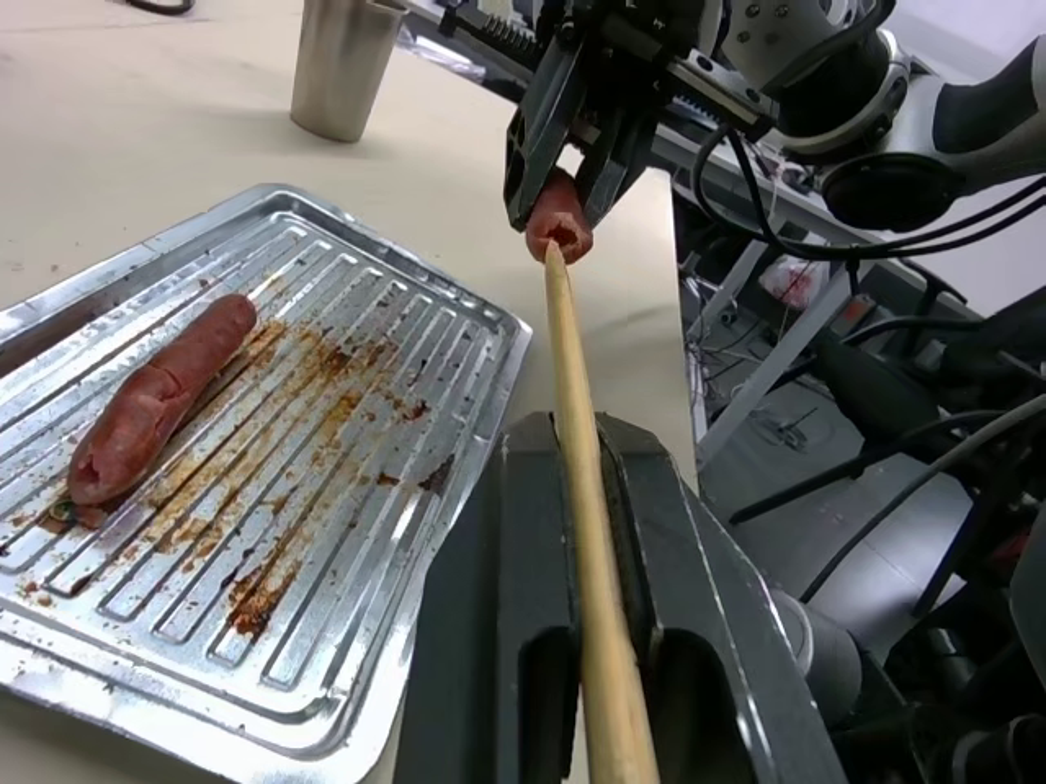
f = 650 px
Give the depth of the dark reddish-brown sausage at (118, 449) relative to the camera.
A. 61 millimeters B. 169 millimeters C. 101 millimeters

B

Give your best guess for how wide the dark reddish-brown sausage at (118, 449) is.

18 millimeters.

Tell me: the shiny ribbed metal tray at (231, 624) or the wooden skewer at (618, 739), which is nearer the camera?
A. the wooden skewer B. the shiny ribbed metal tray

A

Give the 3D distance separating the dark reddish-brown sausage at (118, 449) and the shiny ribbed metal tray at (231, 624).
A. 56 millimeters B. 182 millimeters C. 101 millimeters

A

